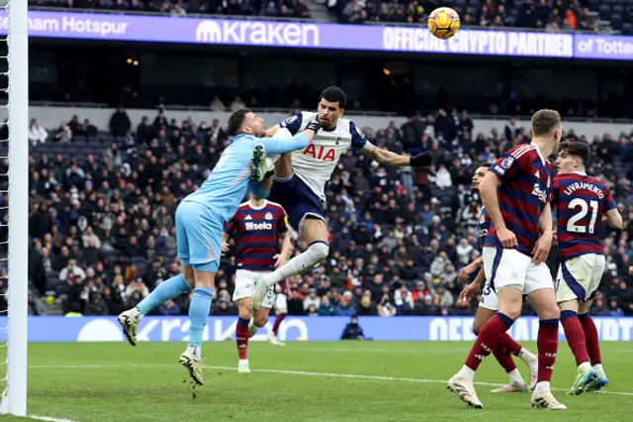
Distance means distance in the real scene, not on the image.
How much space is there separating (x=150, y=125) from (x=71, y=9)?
12.8 feet

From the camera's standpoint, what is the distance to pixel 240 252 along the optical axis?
1569 centimetres

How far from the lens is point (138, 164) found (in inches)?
1180

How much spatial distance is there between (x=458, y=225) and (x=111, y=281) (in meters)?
10.0

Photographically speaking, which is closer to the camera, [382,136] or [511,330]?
[511,330]

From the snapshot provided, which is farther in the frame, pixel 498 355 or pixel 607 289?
pixel 607 289

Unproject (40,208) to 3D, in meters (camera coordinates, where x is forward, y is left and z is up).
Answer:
(26.69, 6.61, 0.06)

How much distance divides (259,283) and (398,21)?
983 inches

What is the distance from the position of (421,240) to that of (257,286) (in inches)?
773

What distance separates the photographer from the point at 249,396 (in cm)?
983

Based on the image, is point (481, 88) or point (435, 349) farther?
point (481, 88)

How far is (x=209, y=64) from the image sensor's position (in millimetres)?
37062

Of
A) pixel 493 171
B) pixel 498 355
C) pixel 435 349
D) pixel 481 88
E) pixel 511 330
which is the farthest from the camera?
pixel 481 88

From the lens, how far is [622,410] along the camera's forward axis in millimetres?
8594

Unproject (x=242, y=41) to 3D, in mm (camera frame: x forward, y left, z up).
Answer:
(32625, 2155, 4962)

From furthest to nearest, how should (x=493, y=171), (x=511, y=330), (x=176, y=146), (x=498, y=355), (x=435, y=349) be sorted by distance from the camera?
(x=176, y=146)
(x=511, y=330)
(x=435, y=349)
(x=498, y=355)
(x=493, y=171)

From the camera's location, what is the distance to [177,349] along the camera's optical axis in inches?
790

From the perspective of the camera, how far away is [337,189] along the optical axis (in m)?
31.3

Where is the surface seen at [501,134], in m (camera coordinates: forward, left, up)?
(36.22, -6.02, 2.49)

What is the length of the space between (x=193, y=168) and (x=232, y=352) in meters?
11.8

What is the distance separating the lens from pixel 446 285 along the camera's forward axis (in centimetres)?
2788

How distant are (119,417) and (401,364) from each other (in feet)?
26.9

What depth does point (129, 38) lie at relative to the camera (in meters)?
32.1
